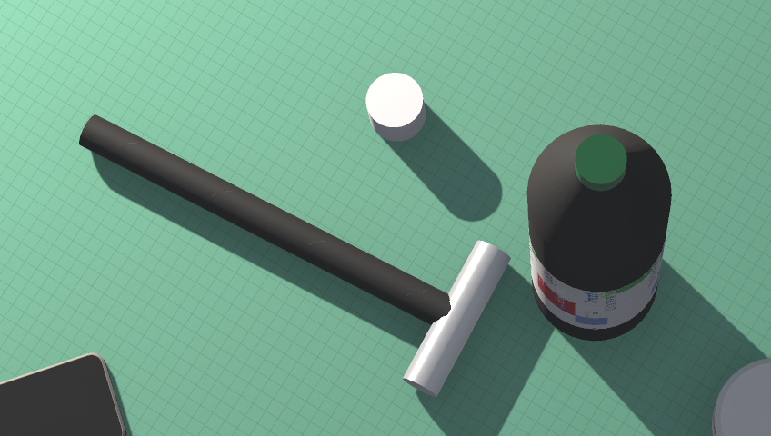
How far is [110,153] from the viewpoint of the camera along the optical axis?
5.864ft

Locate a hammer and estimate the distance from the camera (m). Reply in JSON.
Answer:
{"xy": [322, 250], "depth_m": 1.755}

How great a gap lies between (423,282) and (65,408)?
0.867ft

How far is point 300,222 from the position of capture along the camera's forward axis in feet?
5.787

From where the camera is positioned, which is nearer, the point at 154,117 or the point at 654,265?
the point at 654,265

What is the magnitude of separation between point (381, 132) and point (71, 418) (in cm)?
29.6

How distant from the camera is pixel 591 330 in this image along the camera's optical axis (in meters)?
1.717

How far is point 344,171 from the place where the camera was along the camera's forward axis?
5.887ft

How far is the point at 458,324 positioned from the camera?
5.692ft

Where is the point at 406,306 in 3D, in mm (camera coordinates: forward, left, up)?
(1746, -15, -61)

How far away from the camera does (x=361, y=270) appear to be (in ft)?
5.740

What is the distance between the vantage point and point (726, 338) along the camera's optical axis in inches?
68.73

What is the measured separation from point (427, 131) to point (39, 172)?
0.280 metres

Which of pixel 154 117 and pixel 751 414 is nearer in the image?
pixel 751 414

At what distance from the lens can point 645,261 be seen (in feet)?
5.132

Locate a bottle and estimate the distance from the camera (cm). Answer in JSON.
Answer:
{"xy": [597, 230], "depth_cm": 150.5}

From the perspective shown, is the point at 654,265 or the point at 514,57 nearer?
the point at 654,265

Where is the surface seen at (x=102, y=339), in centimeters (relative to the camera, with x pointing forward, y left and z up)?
(177.6, 19.9, -8.5)

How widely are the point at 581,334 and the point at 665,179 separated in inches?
9.17
